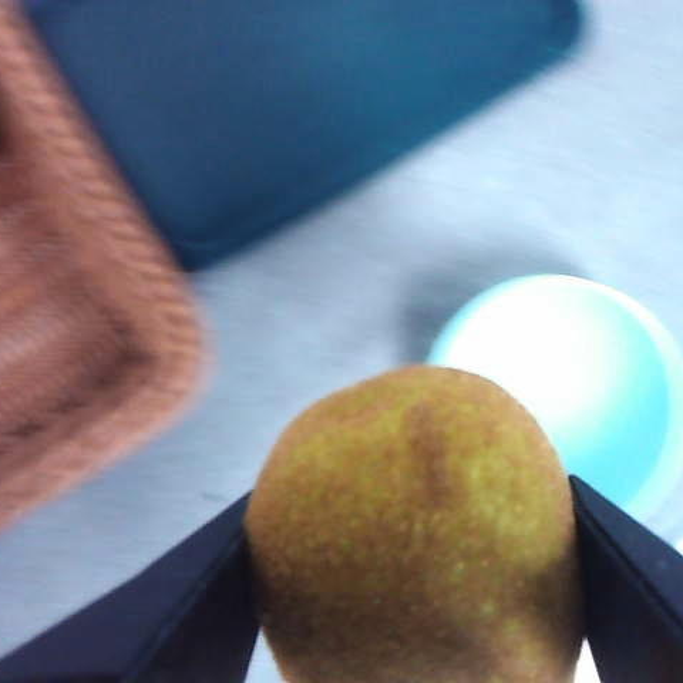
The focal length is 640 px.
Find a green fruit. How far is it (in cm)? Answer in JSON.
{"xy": [409, 522], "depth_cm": 8.3}
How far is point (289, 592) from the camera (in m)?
0.087
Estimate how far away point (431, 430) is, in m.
0.090
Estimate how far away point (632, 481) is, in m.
0.306
